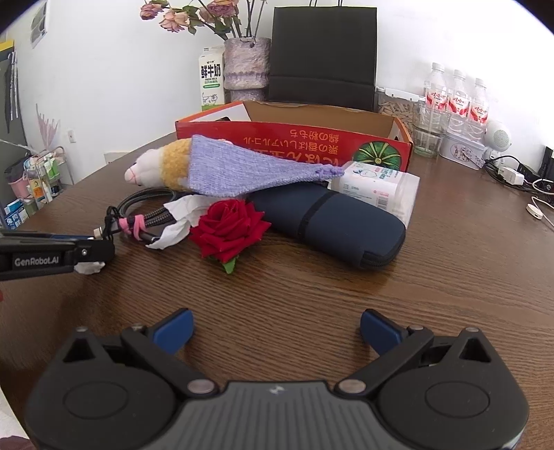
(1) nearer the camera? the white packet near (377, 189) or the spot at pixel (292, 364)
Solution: The spot at pixel (292, 364).
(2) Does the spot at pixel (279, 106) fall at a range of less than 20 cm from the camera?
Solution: No.
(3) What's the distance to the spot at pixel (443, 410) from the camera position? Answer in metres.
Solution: About 0.04 m.
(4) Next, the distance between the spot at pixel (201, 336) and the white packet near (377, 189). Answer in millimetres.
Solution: About 192 mm.
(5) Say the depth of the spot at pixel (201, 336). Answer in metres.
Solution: About 0.15 m.
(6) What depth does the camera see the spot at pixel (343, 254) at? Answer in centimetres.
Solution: About 19 cm.
